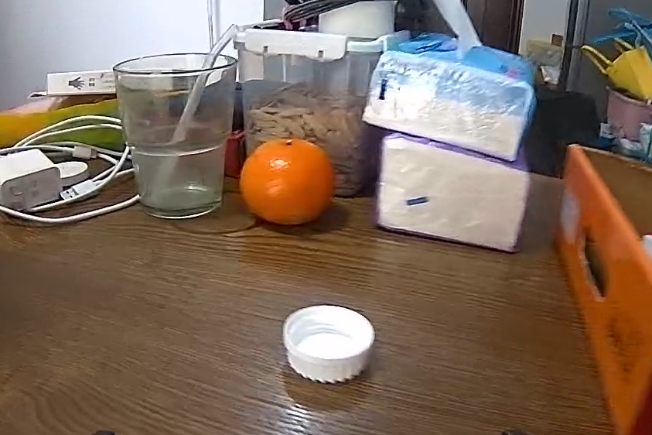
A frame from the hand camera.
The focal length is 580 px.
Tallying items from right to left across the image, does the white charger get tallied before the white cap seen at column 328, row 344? No.
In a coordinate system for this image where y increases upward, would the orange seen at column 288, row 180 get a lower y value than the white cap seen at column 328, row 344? No.
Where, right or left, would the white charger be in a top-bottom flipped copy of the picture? Left.
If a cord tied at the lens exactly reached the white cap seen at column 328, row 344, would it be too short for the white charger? Yes.
